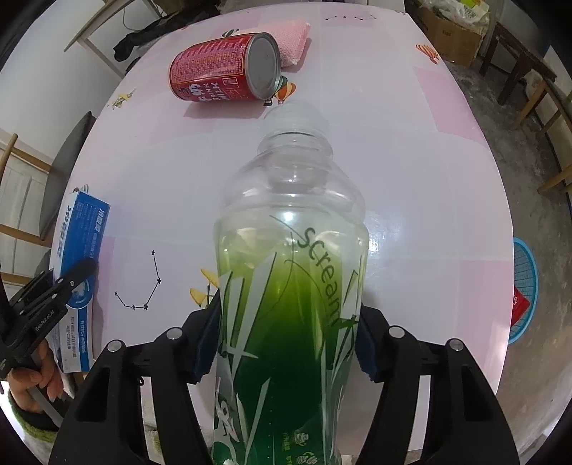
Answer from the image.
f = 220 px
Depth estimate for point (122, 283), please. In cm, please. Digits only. 17
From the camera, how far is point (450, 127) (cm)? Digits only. 14
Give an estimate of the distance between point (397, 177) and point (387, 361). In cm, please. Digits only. 12
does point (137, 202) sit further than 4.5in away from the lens Yes
